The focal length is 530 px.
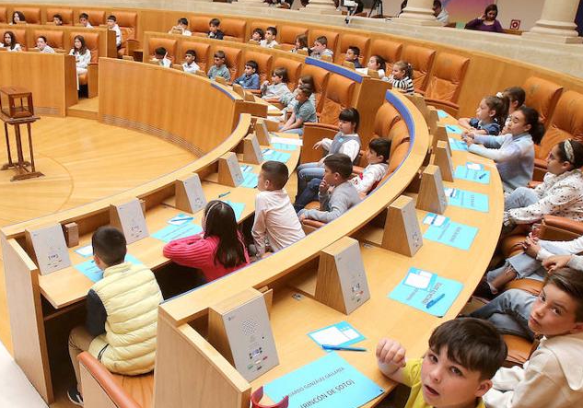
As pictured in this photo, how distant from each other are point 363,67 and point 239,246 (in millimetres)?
6436

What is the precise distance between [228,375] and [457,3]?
12.7m

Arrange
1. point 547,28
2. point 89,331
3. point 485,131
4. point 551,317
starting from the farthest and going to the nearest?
point 547,28
point 485,131
point 89,331
point 551,317

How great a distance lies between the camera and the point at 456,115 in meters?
7.14

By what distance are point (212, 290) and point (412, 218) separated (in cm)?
130

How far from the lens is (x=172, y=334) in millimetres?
1514

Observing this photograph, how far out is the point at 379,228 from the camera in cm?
292

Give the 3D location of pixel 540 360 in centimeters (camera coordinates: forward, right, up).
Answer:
(177, 75, -49)

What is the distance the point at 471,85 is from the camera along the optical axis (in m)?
6.91

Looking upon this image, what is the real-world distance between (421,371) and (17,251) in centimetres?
176

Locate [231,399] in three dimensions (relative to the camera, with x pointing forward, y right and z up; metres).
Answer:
(1.37, -0.16, -0.52)

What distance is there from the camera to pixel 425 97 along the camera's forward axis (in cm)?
726

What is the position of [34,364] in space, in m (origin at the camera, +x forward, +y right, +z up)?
(2.48, -1.31, -0.82)

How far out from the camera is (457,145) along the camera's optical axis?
4960 mm

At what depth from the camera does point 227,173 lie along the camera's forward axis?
3.69 meters

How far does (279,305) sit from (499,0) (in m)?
11.8

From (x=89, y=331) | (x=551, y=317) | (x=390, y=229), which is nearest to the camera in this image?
(x=551, y=317)

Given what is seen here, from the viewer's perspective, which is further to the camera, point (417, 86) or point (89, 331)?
point (417, 86)

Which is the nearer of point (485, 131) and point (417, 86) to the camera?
point (485, 131)

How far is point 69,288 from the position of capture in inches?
88.2

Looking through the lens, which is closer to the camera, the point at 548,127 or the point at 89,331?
the point at 89,331

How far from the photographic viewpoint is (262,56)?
7530 millimetres

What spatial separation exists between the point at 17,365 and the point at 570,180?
350 cm
